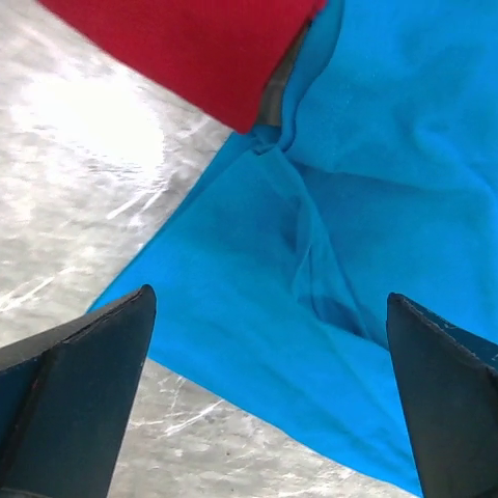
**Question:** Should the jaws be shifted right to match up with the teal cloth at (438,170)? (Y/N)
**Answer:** Y

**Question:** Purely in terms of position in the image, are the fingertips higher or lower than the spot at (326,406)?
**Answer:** higher

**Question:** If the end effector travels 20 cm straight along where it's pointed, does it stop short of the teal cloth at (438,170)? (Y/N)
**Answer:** N

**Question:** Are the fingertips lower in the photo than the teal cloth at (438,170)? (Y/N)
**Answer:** Y

